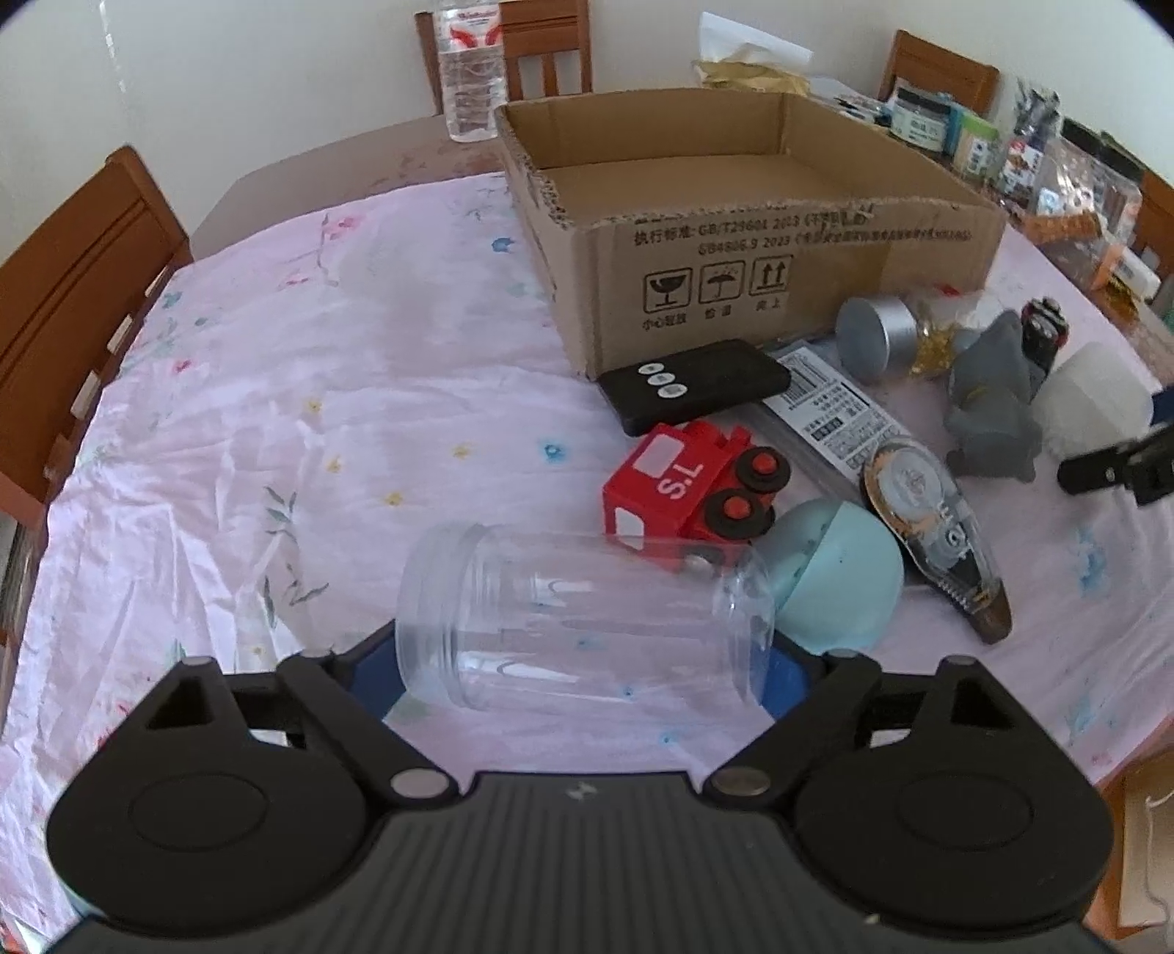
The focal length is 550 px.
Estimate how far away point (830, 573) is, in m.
0.154
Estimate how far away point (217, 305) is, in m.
0.308
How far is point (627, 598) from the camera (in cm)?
13.0
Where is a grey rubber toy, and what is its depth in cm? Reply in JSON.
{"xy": [992, 425], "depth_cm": 16.7}
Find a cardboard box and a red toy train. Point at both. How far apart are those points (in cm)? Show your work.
Cardboard box: at (682, 216), depth ~ 17.7 cm
Red toy train: at (690, 481), depth ~ 16.9 cm
Difference across the image ~ 9.6 cm
Depth difference = 17.7 - 16.9 = 0.8 cm
Total distance = sqrt(difference across the image**2 + depth difference**2) = sqrt(9.6**2 + 0.8**2) = 9.6 cm
